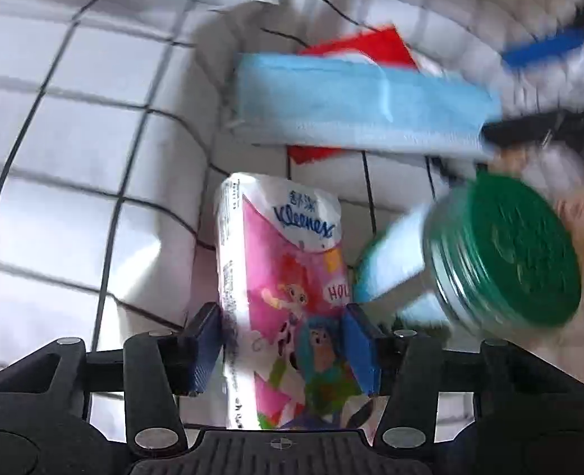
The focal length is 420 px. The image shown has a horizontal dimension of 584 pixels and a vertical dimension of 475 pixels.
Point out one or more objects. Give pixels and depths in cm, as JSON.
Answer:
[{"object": "mask pack", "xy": [363, 108], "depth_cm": 22.1}, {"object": "green lid", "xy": [503, 249], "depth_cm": 13.0}, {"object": "pink Kleenex tissue pack", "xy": [290, 288], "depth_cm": 13.7}]

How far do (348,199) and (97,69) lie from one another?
14.8 cm

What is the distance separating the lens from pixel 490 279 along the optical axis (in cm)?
12.3

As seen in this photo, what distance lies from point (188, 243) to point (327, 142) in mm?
97

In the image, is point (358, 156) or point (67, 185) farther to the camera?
point (358, 156)

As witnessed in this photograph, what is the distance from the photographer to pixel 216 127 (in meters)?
0.212

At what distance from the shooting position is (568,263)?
141 millimetres

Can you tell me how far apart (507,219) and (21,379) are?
15.4 centimetres

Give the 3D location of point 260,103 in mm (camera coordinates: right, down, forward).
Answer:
(-16, -70, 211)

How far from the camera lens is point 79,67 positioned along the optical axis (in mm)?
159

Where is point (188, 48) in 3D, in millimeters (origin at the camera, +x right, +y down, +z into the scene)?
(-50, -90, 183)

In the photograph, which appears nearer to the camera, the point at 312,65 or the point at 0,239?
the point at 0,239

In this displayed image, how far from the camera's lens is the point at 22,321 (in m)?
0.143

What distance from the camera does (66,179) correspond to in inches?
5.80

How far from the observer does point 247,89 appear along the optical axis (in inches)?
8.24

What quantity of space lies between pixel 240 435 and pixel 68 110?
15.1 centimetres

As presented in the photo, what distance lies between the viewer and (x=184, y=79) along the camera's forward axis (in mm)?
177

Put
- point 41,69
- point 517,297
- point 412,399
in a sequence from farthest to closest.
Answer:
1. point 41,69
2. point 517,297
3. point 412,399
